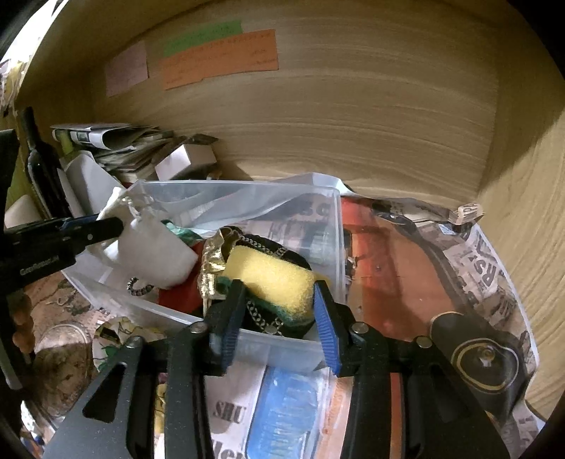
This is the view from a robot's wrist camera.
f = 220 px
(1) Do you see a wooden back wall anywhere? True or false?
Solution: True.
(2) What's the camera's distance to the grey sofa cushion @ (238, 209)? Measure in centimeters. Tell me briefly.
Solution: This photo doesn't show any grey sofa cushion.
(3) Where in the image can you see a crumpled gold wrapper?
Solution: (212, 263)
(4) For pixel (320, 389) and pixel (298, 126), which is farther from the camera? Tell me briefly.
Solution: pixel (298, 126)
